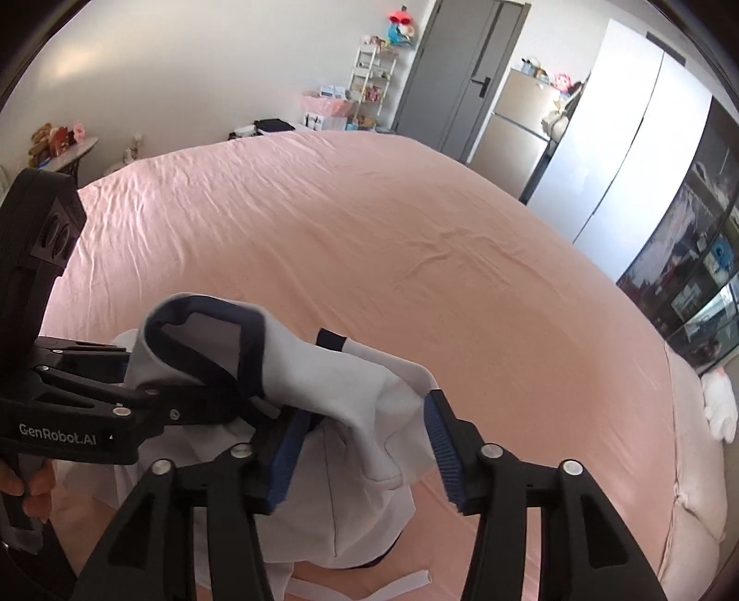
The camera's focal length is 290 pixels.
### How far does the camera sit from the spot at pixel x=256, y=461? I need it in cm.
7.1 cm

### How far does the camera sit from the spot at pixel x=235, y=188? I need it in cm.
47.4 cm

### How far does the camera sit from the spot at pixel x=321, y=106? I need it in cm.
162.6 cm

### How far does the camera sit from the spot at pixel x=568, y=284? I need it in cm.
60.7 cm

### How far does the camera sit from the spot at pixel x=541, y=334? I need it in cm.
42.7 cm

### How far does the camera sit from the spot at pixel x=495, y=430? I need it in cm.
28.6 cm

